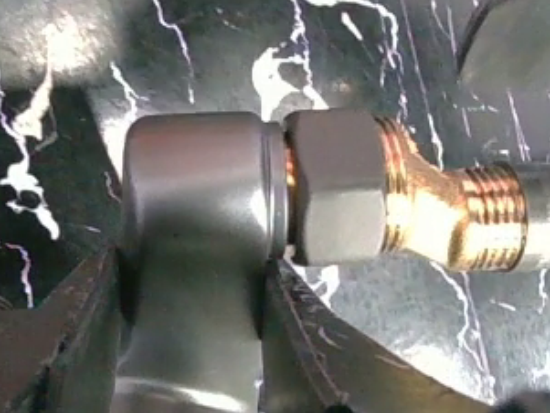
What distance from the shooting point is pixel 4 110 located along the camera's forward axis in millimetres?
200

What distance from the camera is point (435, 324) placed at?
0.957 feet

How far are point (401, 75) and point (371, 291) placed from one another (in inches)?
3.17

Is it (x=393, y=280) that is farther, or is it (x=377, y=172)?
(x=393, y=280)

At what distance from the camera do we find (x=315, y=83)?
0.802 ft

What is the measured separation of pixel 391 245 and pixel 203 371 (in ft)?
0.165

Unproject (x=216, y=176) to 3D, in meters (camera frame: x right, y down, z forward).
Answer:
(-0.010, -0.005, 0.121)

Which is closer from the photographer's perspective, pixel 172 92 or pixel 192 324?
pixel 192 324

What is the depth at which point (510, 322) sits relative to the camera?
1.017 feet

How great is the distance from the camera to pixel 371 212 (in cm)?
12.3

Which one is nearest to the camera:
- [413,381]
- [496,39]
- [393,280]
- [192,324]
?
[413,381]

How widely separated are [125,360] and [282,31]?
129 millimetres

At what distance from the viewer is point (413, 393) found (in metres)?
0.081

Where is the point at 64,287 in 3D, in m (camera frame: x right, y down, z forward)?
(-0.036, 0.014, 0.118)

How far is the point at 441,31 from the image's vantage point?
0.263m

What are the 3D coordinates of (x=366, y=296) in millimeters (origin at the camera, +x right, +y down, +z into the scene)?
(34, 34, 274)

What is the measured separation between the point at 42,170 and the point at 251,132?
0.108 m

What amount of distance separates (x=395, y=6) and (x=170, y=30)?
83mm

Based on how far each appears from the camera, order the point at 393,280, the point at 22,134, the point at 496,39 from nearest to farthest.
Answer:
the point at 496,39 < the point at 22,134 < the point at 393,280

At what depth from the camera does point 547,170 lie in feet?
0.461

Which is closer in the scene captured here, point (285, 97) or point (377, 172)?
point (377, 172)

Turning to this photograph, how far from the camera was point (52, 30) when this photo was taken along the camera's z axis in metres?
0.202

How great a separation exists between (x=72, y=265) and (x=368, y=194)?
0.128 metres
